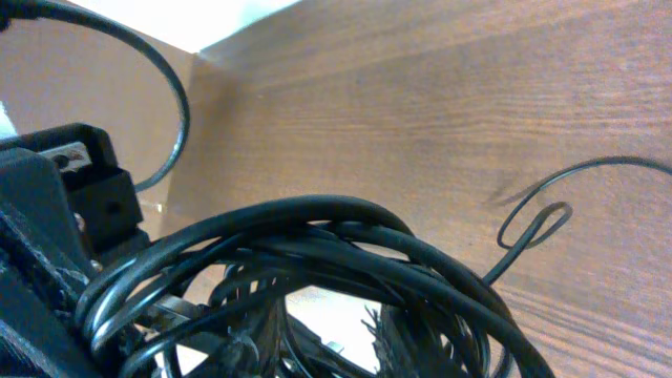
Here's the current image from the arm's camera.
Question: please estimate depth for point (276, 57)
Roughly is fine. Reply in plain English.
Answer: Its depth is about 622 mm.

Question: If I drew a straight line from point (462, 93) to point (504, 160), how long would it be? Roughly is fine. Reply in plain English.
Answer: 85 mm

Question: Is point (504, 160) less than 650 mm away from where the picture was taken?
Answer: Yep.

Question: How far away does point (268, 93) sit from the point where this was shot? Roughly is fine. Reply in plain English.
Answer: Around 622 mm.

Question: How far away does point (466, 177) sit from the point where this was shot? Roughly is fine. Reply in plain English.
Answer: It's about 332 mm away.

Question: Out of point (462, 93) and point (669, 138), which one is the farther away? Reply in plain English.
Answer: Point (462, 93) is further away.

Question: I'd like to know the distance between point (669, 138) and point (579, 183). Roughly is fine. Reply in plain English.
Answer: I get 59 mm.

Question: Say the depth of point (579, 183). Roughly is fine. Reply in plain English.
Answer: The camera is 266 mm from point (579, 183).

